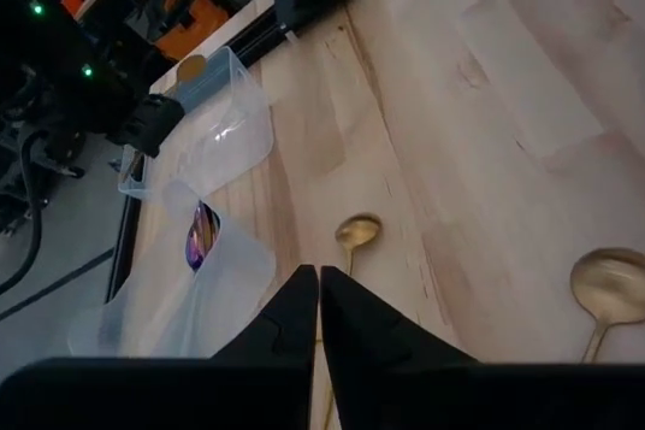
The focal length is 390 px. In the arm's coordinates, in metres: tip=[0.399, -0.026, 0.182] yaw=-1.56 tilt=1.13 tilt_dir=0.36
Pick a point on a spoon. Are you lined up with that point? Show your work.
Spoon: at (617, 277)
Going straight down, the gripper lands at: (491, 410)
Error right in the picture: about 0.084 m
Error up in the picture: about 0.049 m
Picture right, in the arm's axes = (cos(yaw), sin(yaw)) = (cos(-1.56), sin(-1.56)) = (0.011, -1.000)
Picture up, in the arm's axes = (-sin(yaw), cos(yaw)) = (1.000, 0.011)
Move = error right * picture right + error up * picture up = 0.084 * (0.011, -1.000) + 0.049 * (1.000, 0.011) = (0.050, -0.083) m
New position = tip + move = (0.399, -0.026) + (0.050, -0.083) = (0.449, -0.109) m
Distance to move = sqrt(0.050^2 + (-0.083)^2) = 0.097 m
Lined up (within 0.02 m)? 0.097 >= 0.02, so no
